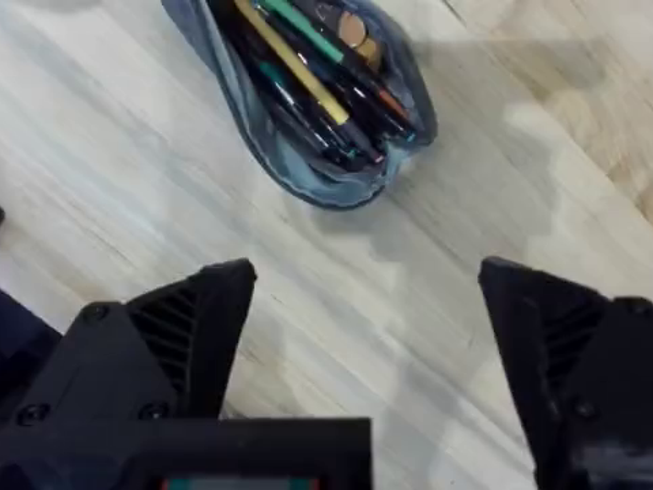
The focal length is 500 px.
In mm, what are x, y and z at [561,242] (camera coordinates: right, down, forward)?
(196, -2, 402)

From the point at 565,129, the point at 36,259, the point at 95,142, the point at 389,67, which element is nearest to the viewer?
the point at 389,67

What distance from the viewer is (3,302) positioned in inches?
19.22

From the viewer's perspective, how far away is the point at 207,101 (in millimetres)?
403

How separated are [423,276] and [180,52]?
10.55 inches

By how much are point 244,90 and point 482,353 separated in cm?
30.6

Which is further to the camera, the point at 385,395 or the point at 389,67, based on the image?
the point at 385,395

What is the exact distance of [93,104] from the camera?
0.42 m

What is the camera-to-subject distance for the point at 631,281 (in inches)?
15.95

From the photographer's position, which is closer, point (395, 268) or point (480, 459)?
point (395, 268)

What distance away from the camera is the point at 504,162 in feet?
1.27

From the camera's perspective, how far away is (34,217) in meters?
0.46

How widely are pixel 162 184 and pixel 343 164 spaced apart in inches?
6.34

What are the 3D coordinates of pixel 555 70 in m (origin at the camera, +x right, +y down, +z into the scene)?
(0.171, -0.131, 0.358)

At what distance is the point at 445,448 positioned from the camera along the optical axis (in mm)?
488

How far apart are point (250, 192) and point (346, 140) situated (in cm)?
10.1

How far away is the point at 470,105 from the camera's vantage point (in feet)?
1.23

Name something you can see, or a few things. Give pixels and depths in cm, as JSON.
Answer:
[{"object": "bag", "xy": [331, 184], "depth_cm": 34.7}]
